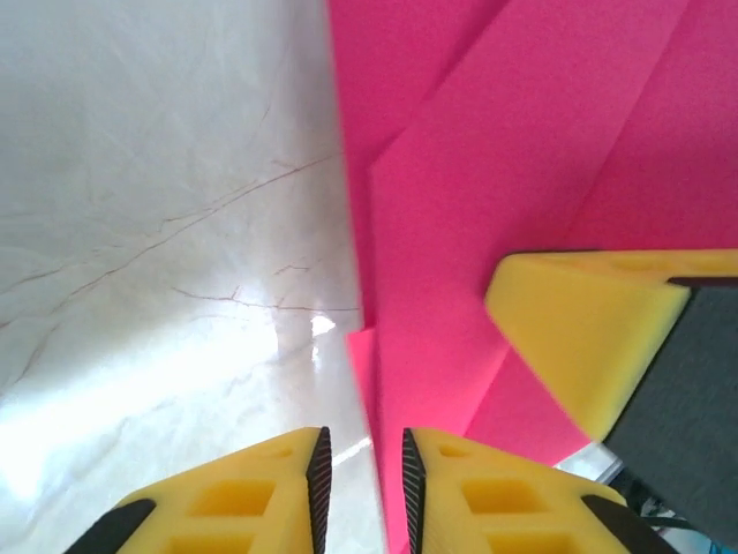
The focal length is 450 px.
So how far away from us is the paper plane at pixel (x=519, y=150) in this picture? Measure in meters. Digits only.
0.111
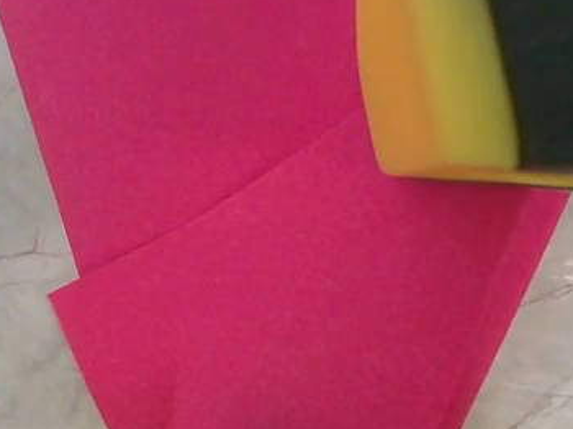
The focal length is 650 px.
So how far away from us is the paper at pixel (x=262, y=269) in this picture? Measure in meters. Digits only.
0.092
